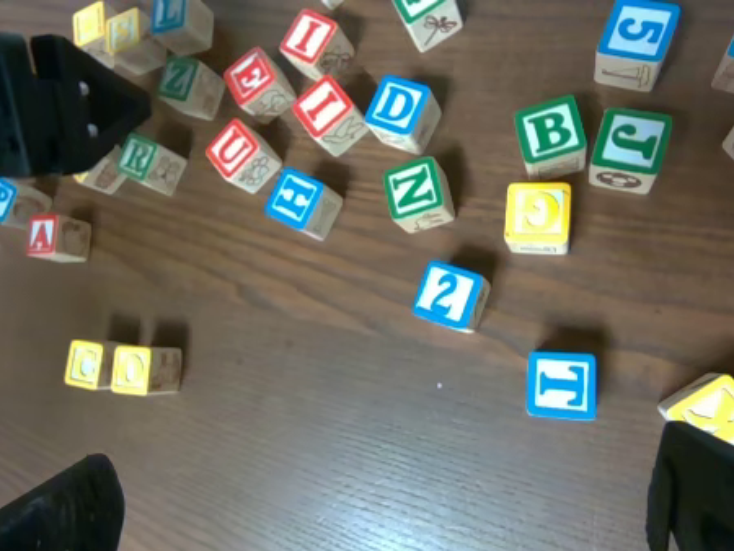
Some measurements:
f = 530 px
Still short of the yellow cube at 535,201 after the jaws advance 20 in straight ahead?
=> nope
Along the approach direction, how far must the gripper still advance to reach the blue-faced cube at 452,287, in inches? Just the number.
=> 7
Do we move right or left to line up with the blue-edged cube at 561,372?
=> right
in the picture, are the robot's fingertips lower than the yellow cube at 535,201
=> yep
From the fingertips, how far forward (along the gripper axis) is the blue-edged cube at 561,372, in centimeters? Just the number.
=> 14
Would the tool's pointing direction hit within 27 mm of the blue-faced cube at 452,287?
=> nope
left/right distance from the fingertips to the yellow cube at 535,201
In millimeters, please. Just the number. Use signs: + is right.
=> 80
